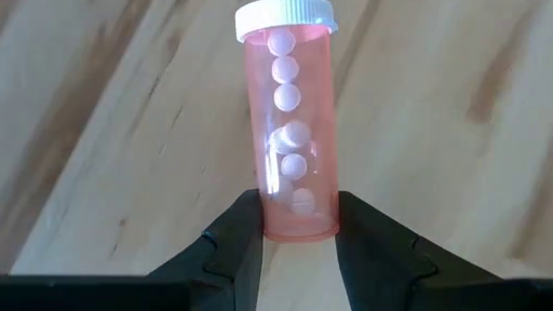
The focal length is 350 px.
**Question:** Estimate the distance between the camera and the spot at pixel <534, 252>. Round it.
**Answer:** 8 inches

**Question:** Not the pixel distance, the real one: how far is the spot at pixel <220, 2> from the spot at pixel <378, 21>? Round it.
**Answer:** 3 inches

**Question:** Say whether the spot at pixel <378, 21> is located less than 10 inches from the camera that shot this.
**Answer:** Yes

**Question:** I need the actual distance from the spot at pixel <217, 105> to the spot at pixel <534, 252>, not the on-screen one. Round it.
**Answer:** 7 inches

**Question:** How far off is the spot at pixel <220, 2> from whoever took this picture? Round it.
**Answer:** 6 inches

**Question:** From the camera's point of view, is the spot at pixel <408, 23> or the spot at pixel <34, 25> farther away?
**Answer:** The spot at pixel <408, 23>

